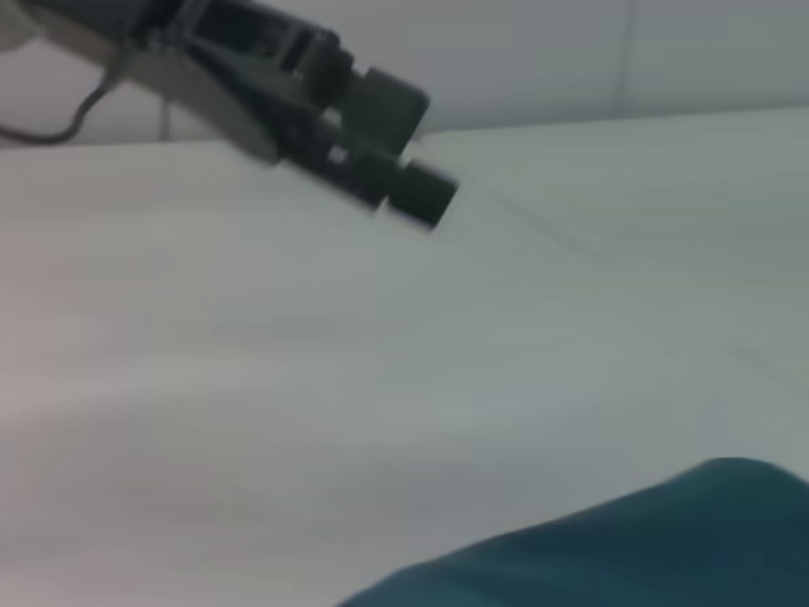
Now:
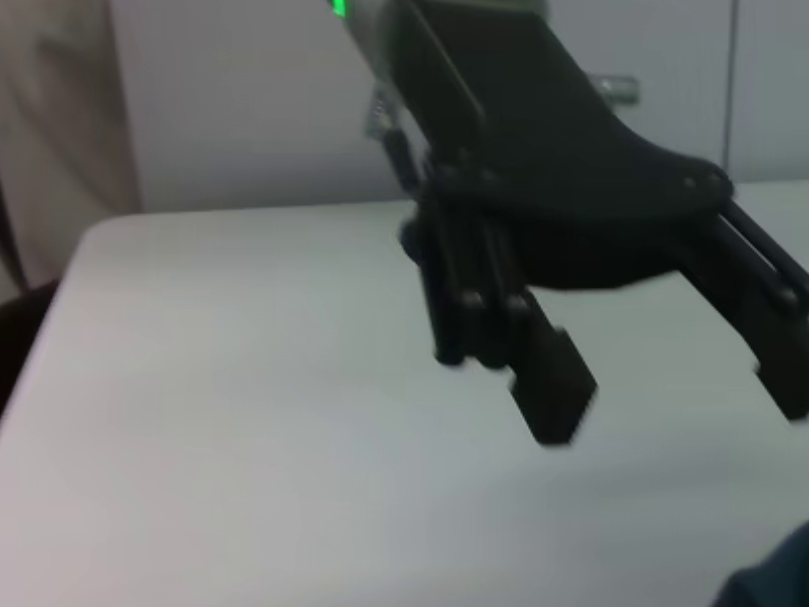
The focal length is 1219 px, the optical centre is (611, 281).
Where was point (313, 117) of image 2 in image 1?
out of view
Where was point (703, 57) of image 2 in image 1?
hidden
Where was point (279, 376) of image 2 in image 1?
out of view
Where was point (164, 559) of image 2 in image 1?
out of view
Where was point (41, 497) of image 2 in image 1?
out of view
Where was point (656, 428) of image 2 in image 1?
[75, 358]
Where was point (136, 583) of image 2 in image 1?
out of view
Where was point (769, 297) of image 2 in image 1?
moved
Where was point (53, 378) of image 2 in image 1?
out of view
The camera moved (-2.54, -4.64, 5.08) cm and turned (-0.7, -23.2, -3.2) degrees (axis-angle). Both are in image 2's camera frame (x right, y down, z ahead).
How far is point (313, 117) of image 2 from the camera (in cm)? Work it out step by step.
In image 1: out of view, so can't triangulate
Depth ≈ 80.3 cm
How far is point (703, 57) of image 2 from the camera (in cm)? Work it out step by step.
In image 1: hidden, so can't triangulate
Depth ≈ 83.3 cm
